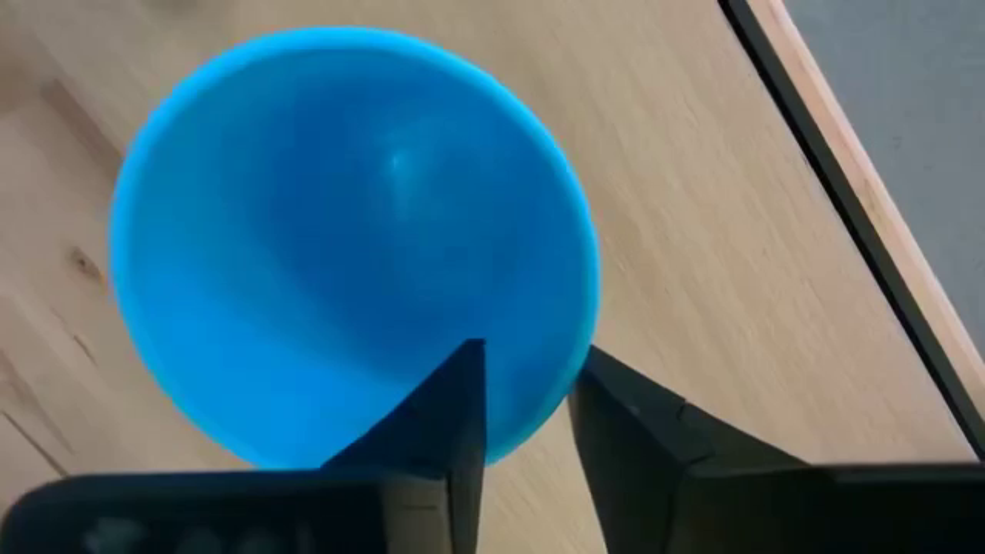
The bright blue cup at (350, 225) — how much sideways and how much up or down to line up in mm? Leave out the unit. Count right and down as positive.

[-48, -22]

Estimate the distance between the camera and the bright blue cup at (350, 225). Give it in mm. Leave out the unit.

134

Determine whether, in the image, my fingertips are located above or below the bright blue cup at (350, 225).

below

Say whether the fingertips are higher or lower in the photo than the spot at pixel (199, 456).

higher

